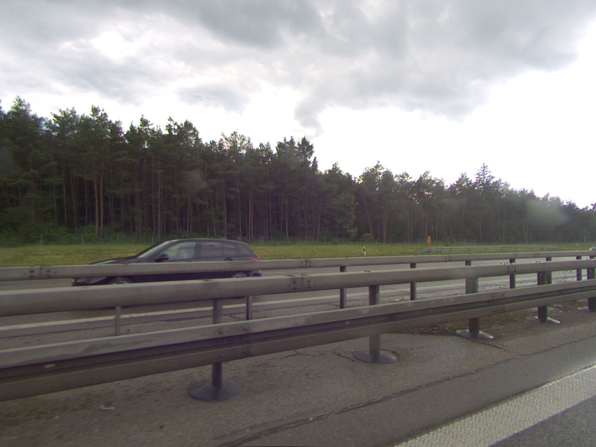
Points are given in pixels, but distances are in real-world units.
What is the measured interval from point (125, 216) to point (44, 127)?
14.0 m

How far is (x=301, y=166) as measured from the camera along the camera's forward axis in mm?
54495

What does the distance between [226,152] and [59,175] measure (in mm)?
20272

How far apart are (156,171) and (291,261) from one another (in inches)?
1675

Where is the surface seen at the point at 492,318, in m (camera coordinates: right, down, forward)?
(3.30, 1.55, 6.41)

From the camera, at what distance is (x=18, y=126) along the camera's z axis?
34.8 m

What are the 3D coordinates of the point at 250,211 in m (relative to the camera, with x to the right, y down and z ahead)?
(-6.85, -1.73, 52.76)

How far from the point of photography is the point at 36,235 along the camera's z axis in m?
37.4

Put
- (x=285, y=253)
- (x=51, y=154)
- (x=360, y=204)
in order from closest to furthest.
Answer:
(x=285, y=253) < (x=51, y=154) < (x=360, y=204)

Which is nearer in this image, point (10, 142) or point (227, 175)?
point (10, 142)

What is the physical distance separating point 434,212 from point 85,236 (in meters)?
58.3

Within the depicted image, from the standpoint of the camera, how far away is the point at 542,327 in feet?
19.5

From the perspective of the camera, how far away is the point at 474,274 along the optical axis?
217 inches

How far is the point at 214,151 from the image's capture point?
51099 millimetres

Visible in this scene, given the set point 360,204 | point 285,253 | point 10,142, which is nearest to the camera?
point 285,253

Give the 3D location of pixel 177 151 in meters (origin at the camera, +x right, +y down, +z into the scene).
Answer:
(-14.60, -8.35, 43.60)

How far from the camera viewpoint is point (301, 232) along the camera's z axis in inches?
2314

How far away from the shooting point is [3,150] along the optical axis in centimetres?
3355

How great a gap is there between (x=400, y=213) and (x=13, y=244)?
57.0 m

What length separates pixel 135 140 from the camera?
41.7 metres

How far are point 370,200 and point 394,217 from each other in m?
6.20

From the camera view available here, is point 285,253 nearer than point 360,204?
Yes
